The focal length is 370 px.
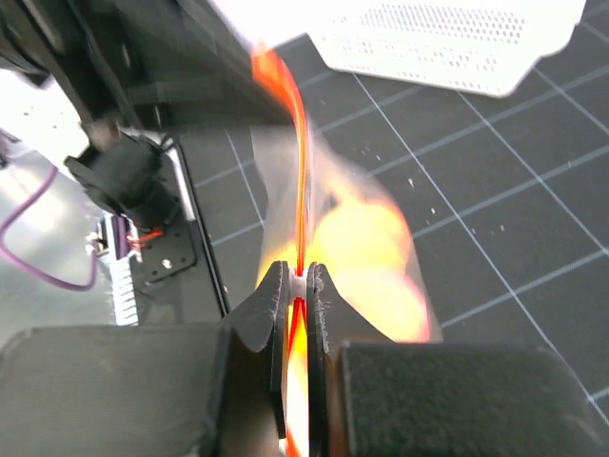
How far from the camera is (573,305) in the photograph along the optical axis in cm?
36.7

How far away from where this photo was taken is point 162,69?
0.17 m

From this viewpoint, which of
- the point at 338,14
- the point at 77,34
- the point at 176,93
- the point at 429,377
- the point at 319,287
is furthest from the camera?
the point at 338,14

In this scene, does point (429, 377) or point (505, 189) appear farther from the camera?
point (505, 189)

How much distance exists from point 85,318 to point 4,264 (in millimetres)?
185

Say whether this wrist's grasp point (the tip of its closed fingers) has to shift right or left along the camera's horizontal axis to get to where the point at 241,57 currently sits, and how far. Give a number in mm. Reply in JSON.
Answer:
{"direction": "left", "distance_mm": 25}

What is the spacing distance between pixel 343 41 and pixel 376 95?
0.09m

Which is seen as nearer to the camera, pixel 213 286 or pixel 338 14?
pixel 213 286

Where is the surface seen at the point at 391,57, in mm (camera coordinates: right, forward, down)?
(119, 514, -236)

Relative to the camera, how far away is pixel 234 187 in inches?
20.53

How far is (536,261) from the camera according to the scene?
39.4 cm

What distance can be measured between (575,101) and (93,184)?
58.8 centimetres

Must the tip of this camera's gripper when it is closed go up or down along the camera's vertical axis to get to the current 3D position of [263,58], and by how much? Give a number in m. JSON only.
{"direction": "up", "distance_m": 0.094}

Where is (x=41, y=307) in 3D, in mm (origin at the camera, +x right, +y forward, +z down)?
(-352, 490, 105)

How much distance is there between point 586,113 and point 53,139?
2.045 ft

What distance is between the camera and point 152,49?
166mm

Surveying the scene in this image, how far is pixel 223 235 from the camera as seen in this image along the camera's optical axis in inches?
19.20

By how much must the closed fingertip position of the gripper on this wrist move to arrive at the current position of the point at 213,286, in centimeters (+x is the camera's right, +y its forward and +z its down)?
(-11.0, 30.5, 5.3)

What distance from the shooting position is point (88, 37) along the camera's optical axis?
6.20 inches

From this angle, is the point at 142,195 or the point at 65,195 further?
the point at 65,195

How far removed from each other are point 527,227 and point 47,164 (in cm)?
72.3

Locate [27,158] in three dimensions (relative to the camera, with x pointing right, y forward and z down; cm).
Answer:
(-48.3, 63.9, -12.0)

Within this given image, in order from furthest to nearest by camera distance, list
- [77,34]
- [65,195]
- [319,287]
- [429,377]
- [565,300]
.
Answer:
[65,195] > [565,300] > [77,34] > [319,287] > [429,377]

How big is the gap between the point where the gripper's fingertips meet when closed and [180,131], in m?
0.11

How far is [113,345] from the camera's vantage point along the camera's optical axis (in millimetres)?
33

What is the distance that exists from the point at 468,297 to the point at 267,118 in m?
0.31

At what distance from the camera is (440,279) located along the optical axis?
1.331 feet
